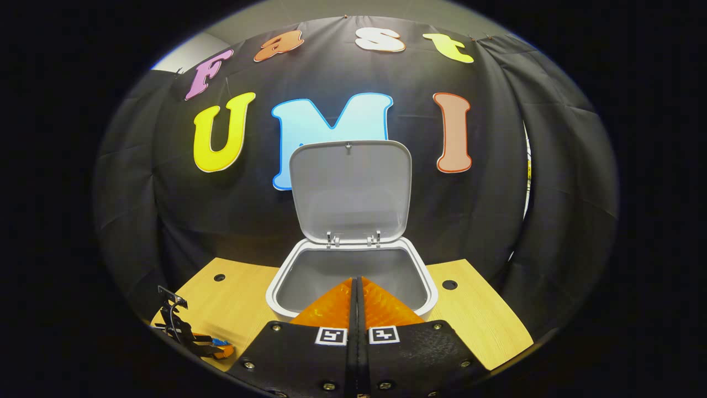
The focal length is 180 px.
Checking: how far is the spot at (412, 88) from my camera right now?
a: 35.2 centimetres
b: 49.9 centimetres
a
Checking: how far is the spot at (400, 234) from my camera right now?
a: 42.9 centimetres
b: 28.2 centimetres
b
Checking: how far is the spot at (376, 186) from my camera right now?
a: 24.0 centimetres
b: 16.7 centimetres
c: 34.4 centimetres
a
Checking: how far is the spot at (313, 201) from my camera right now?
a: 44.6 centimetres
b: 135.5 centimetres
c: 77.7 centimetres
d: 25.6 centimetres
d
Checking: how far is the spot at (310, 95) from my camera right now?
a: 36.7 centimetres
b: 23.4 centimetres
a
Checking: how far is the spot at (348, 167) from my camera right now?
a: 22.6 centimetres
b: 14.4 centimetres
a
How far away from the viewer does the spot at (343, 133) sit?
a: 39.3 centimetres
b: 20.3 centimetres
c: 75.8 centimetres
a
